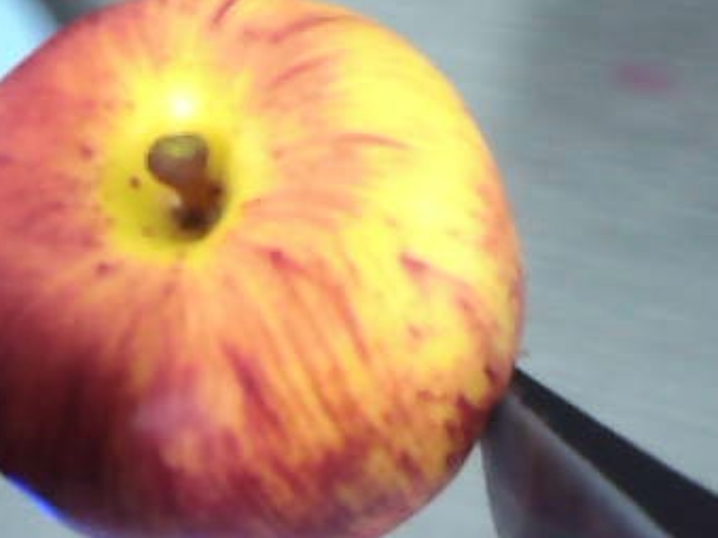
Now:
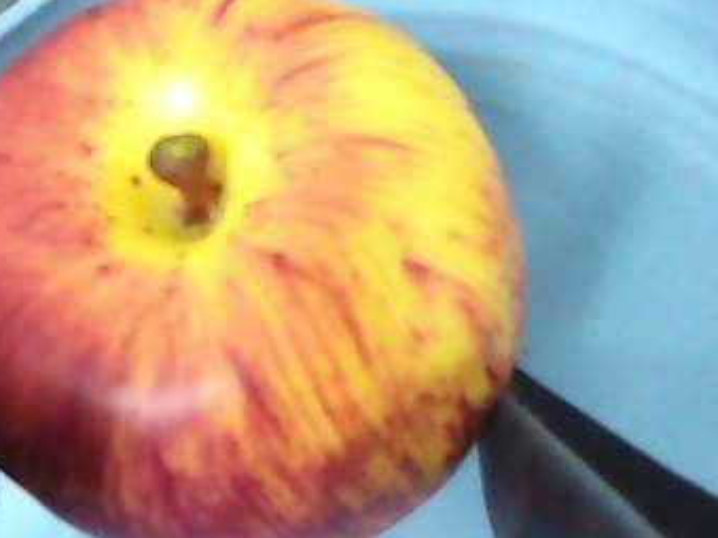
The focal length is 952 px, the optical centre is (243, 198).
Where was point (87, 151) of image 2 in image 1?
moved
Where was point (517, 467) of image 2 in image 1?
on the gripper
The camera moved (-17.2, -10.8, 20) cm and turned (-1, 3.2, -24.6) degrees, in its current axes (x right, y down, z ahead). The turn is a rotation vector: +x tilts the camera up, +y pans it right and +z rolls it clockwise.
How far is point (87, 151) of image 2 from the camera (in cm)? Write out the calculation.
Match in image 1: it moved, so can't triangulate
Depth ≈ 10.3 cm
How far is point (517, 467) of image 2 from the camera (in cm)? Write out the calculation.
Match in image 1: it moves with the camera, so can't triangulate
Depth ≈ 11.3 cm
